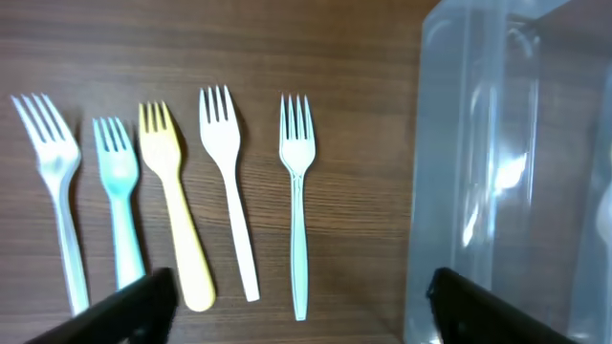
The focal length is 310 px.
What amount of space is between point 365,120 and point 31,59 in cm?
25.1

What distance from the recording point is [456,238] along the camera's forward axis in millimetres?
269

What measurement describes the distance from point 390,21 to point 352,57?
0.046m

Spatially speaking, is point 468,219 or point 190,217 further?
point 468,219

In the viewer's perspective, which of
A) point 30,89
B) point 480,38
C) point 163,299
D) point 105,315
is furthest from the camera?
point 480,38

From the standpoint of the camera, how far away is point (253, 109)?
0.243 metres

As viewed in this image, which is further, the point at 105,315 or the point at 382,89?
the point at 382,89

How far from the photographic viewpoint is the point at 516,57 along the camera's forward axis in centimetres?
27.3

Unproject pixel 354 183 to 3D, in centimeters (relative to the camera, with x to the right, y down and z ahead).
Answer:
(3.9, 0.9, 25.5)

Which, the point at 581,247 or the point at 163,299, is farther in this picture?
the point at 581,247

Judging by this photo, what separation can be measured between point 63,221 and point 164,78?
0.125 metres

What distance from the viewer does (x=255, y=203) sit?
24.4 centimetres

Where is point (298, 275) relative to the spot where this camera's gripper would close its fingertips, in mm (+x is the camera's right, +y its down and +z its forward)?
(-5, 48, 152)

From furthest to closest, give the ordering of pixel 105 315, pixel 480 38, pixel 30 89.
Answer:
pixel 480 38
pixel 30 89
pixel 105 315

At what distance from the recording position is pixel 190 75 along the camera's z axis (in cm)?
23.6

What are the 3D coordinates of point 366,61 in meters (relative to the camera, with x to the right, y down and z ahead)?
(0.050, -0.092, 0.256)

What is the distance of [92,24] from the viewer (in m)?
0.225

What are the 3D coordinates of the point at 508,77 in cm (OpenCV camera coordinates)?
(17.9, -8.5, 27.3)

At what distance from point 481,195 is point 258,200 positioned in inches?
7.61

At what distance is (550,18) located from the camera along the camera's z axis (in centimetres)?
26.5

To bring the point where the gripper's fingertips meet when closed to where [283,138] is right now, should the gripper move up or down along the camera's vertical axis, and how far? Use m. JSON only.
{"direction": "up", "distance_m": 0.061}

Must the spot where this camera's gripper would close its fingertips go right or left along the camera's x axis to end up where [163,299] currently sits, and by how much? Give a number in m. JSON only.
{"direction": "left", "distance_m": 0.040}

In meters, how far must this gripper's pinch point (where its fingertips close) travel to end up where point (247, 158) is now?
0.161

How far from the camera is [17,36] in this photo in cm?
21.8

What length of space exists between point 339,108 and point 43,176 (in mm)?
223

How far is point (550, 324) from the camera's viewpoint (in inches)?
11.19

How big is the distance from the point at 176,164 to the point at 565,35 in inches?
14.04
